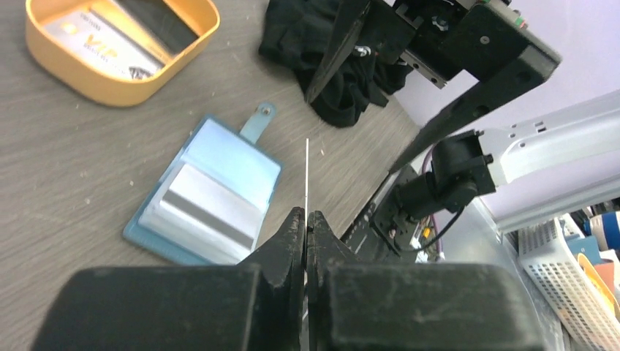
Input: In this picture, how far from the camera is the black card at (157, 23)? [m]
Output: 0.333 m
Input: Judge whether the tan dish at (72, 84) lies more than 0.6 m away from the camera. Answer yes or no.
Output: no
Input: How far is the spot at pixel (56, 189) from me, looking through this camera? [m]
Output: 0.224 m
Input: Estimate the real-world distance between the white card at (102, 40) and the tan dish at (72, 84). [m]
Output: 0.060 m
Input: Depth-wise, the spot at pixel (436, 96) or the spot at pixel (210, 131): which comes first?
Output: the spot at pixel (210, 131)
